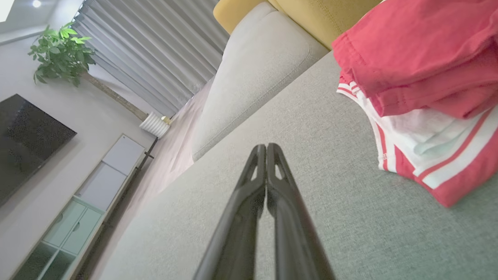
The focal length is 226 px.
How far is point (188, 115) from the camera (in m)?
3.138
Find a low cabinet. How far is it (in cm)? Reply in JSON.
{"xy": [85, 206], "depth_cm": 203.4}
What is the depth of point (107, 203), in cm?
219.7
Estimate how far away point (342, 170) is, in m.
0.218
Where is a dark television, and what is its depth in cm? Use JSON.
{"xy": [11, 151], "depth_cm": 203.3}
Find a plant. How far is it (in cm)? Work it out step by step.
Pixel: (62, 51)
Opposite edges: (56, 30), (66, 81)
Span in pixels = sqrt((66 - 56)**2 + (81 - 30)**2) = 52 px
Actual span ~ 65.3 cm
Depth = focal length * actual span / span in pixels = 226 * 65.3 / 52 = 283.8 cm
